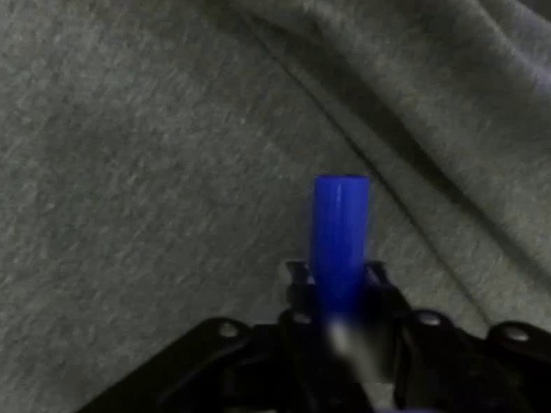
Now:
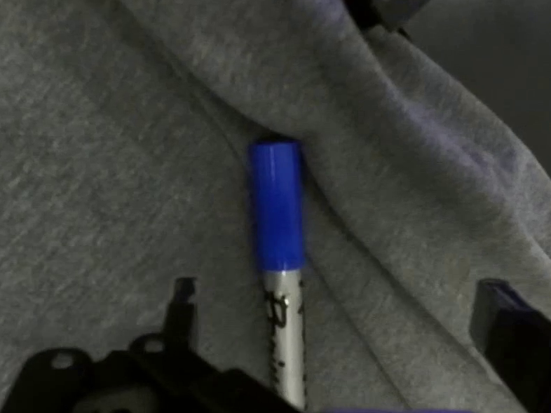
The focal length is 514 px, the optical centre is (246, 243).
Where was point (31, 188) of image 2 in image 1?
[147, 183]
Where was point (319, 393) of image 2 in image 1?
hidden
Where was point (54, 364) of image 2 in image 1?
[222, 332]
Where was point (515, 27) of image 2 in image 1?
out of view
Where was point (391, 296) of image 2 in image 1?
[503, 256]
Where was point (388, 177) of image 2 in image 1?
[494, 130]
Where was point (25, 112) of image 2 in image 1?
[136, 110]
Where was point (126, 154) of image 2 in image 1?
[231, 140]
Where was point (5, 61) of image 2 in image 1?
[115, 63]
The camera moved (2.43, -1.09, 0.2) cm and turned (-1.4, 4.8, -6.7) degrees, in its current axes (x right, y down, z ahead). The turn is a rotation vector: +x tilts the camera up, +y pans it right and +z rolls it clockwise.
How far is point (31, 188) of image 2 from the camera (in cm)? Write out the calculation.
Match in image 1: (147, 183)
Lens distortion: small
Without the rotation = (147, 183) rotated by (1.4, -4.8, 6.7) degrees = (110, 155)
Disparity in x = 110 - 31 = 79 px
Pixels from centre = 110 - 246 = -136 px
Depth = (focal length * move right - pixels from centre * move ahead) / disparity = (514 * 2.43 - (-136) * 0.2) / 79 = (1249.02 - (-27.2)) / 79 = 1276.22 / 79 = 16.2 cm
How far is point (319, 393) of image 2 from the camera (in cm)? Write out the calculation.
Match in image 1: hidden, so can't triangulate
Depth: about 21.9 cm
